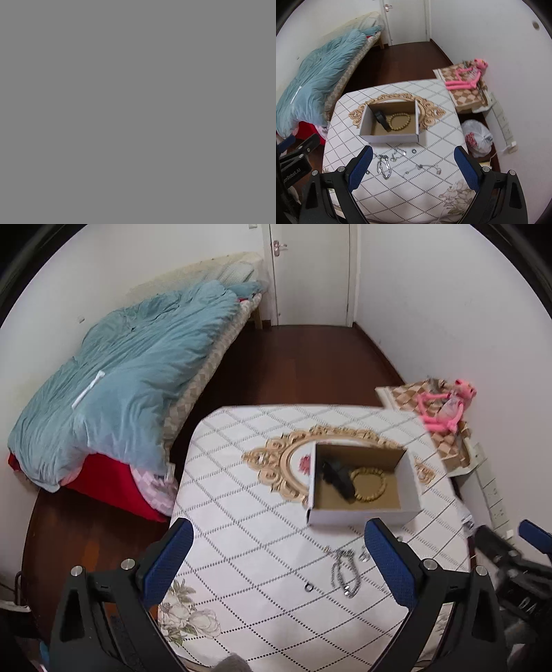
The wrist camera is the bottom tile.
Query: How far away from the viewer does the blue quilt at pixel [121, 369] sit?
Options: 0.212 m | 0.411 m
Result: 0.411 m
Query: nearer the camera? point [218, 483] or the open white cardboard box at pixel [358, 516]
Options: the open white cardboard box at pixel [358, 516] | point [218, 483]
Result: the open white cardboard box at pixel [358, 516]
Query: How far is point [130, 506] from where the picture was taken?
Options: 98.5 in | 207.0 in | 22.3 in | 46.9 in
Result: 22.3 in
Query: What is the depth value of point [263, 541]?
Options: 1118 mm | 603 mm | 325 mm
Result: 325 mm
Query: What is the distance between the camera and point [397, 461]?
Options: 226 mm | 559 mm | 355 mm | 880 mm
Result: 355 mm
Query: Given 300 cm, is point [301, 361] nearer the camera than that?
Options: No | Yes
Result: Yes
